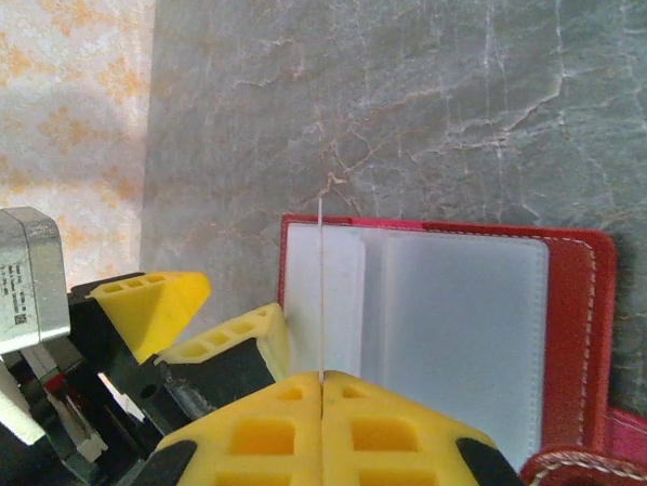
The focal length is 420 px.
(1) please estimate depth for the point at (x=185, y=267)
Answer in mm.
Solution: 401 millimeters
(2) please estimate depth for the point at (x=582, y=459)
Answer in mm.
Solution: 95 millimeters
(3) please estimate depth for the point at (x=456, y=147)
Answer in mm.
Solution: 136 millimeters
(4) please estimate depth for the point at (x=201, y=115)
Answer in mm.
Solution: 357 millimeters
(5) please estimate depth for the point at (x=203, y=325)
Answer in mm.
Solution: 354 millimeters
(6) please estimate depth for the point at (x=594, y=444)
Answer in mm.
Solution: 98 millimeters
